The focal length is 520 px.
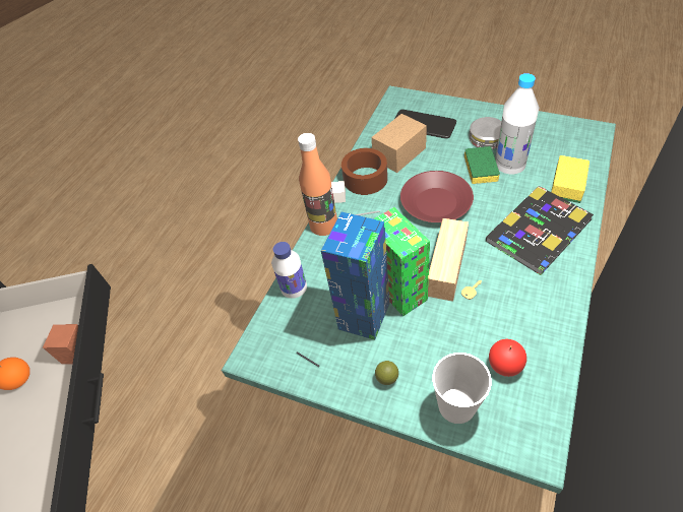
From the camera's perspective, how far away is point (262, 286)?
198.6 centimetres

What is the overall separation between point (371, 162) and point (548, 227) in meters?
0.41

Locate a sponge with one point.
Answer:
(481, 165)

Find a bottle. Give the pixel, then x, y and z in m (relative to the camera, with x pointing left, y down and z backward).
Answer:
[289, 270], at (0.092, 0.026, -0.926)

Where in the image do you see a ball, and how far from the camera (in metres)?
(386, 373), 0.834 metres

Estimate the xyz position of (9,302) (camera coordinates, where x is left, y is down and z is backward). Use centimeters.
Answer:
(91.6, 12.8, -149.8)

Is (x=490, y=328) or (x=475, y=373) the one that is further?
(x=490, y=328)

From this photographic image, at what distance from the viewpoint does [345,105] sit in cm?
264.0

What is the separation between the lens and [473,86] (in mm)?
2631

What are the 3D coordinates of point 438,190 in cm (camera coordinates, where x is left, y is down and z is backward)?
(-21.4, -14.4, -112.1)

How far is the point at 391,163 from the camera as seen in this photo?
3.815ft

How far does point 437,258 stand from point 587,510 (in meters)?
0.63

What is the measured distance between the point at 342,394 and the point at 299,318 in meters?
0.17

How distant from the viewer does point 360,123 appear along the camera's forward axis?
2.54m

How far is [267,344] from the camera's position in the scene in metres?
0.94

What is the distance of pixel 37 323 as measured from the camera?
1.49 m

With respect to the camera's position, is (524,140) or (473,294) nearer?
(473,294)

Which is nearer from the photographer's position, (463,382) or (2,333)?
(463,382)

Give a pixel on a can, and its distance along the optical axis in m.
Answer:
(485, 132), 1.177 m

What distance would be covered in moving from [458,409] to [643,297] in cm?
56.2

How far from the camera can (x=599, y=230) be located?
1012 mm
